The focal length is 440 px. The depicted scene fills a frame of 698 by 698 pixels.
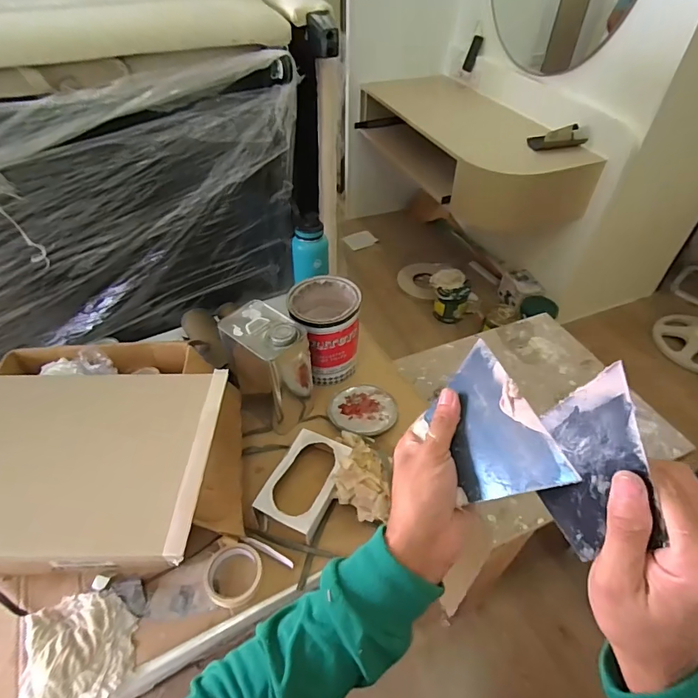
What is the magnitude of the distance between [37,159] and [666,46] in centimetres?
194.0

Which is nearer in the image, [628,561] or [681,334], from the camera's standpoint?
[628,561]

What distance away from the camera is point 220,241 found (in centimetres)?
106.6

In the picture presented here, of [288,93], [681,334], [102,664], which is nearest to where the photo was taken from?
[102,664]

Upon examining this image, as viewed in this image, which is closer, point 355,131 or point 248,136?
point 248,136

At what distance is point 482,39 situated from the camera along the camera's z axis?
2291 mm

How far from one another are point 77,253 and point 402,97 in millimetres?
2083

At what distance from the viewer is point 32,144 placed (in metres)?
0.753

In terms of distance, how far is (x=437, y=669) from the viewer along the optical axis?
132.5 cm

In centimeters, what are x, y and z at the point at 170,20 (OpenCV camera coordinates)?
(-31.2, -57.6, 77.4)

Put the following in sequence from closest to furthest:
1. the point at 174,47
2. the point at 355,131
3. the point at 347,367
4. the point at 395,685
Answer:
the point at 174,47 → the point at 347,367 → the point at 395,685 → the point at 355,131

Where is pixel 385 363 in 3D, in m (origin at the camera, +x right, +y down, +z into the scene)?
(0.101, 0.040, 1.224)

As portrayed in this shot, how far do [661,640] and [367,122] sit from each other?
272.8 centimetres

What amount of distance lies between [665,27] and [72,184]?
1912 mm

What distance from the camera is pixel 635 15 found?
1.583m

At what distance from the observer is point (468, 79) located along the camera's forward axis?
238.2 centimetres

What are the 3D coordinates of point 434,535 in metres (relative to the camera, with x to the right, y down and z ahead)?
(0.066, 0.144, 0.341)

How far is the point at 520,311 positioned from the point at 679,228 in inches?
36.48

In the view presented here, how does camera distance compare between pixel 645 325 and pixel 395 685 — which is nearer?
pixel 395 685

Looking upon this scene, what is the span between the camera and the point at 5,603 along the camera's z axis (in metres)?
0.724

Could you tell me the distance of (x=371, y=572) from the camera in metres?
0.336

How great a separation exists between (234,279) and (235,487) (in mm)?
592

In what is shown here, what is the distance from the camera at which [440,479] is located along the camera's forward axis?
35.0cm
